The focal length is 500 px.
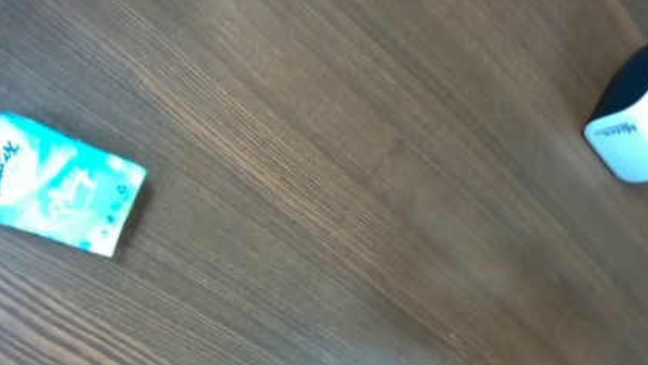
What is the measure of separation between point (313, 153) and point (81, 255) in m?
0.16

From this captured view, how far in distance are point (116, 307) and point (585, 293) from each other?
0.40m

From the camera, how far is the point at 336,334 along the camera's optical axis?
1.146ft

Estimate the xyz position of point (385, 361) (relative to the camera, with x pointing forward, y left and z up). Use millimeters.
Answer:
(364, -46, -133)

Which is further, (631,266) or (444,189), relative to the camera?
(631,266)

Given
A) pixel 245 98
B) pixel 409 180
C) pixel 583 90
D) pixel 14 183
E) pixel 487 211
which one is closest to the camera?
pixel 14 183

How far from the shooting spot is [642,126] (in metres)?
0.42

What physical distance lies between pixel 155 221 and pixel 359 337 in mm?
163

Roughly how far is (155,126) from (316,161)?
4.21 inches

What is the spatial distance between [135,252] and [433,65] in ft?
0.85

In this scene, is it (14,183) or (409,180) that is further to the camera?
(409,180)

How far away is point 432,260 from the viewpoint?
386 mm

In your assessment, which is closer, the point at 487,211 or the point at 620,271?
the point at 487,211

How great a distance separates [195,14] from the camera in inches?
12.84

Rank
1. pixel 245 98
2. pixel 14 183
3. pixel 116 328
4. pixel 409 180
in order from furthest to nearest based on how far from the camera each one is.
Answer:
pixel 409 180, pixel 245 98, pixel 116 328, pixel 14 183

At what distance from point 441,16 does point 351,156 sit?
0.14m

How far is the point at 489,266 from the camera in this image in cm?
40.9

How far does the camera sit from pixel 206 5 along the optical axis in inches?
12.97

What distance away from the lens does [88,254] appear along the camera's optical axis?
29.1cm

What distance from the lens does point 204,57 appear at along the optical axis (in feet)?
1.07

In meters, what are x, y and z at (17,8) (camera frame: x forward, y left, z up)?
(0.287, 0.167, 0.094)

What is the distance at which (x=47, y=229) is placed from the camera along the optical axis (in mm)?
257

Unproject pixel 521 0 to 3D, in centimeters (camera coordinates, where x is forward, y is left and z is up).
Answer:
(44.2, -17.3, 15.8)
